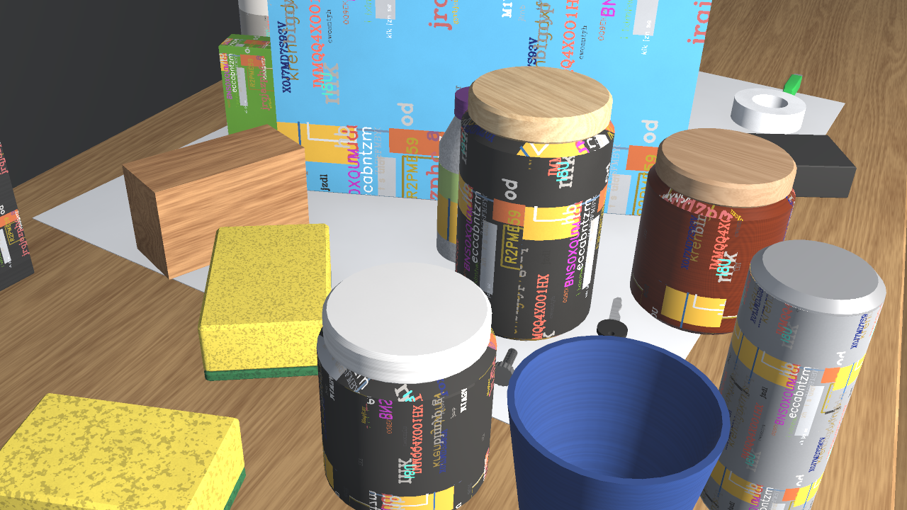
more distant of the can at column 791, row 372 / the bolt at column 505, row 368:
The bolt
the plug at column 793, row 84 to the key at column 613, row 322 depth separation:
32.7 centimeters
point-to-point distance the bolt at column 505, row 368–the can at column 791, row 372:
17.0 centimeters
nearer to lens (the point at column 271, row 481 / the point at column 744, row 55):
The point at column 271, row 481
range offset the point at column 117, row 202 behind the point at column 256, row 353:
17.4 centimeters
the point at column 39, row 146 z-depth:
92.5 centimeters
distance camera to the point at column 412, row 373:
36.6 centimeters
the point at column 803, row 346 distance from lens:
35.4 centimeters
